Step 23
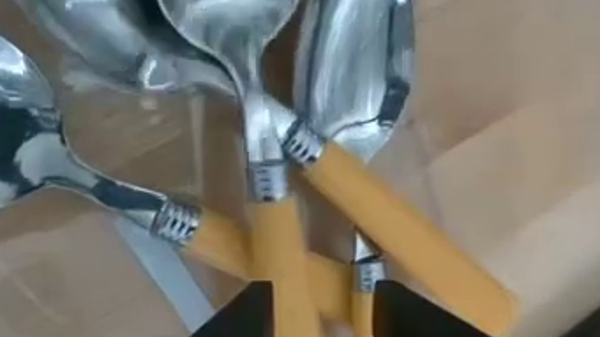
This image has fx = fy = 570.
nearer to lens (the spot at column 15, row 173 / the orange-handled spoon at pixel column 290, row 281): The spot at column 15, row 173
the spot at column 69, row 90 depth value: 140 mm
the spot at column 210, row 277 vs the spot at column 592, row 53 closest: The spot at column 210, row 277
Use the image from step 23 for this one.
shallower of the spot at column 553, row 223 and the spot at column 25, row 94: The spot at column 25, row 94
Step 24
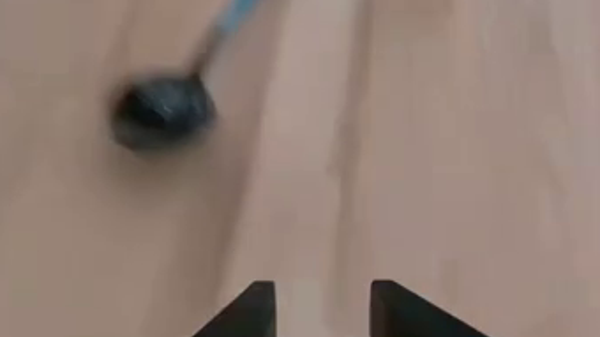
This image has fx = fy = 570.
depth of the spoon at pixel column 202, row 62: 277 mm
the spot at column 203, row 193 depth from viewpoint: 246 mm
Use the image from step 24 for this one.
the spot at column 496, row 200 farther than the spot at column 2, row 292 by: 80 mm
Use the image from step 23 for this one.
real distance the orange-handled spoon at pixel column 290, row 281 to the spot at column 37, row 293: 67 mm
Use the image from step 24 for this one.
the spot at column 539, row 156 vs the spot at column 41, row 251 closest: The spot at column 41, row 251
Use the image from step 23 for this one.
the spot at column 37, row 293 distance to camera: 146 mm
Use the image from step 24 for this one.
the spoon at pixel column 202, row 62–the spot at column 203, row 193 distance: 69 mm
